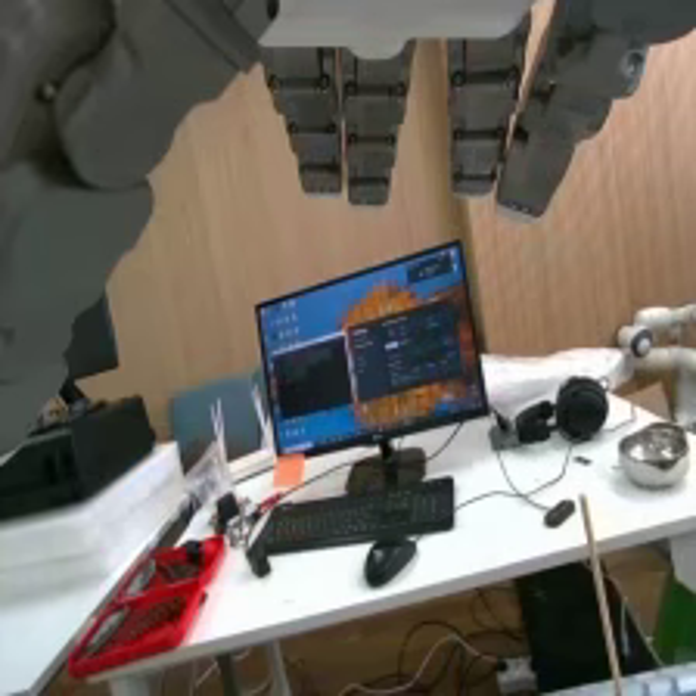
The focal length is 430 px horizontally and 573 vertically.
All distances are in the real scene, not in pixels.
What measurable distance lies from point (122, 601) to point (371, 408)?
2.013ft

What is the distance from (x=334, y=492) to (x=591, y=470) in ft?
1.91

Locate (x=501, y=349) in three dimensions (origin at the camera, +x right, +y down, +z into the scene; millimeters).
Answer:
(865, 14, 2469)

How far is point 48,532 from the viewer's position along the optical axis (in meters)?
1.00

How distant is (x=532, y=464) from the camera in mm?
935

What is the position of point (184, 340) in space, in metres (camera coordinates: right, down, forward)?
(-1.114, -0.030, 2.821)

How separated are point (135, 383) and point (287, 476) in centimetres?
221.0

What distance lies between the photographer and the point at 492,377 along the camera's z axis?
3.507 feet

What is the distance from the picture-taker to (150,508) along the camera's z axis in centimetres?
119.4

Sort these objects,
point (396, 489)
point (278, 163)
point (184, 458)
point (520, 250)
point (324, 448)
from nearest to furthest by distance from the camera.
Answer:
point (396, 489), point (324, 448), point (184, 458), point (520, 250), point (278, 163)

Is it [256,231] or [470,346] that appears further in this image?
[256,231]

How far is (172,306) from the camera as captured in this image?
2.80 m

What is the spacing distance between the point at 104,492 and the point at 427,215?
2170mm

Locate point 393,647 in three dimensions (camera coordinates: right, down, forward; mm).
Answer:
(160, 900, 1676)

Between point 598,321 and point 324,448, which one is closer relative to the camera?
point 324,448

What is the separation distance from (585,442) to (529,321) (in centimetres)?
159.4

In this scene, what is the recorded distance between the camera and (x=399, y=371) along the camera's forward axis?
3.441 ft

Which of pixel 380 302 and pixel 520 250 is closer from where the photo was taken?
pixel 380 302

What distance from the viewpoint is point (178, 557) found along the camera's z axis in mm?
956

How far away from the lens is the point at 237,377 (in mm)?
2592

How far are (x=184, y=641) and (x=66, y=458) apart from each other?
52.3cm

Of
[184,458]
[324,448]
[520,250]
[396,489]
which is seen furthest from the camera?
[520,250]

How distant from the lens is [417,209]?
2.70 metres
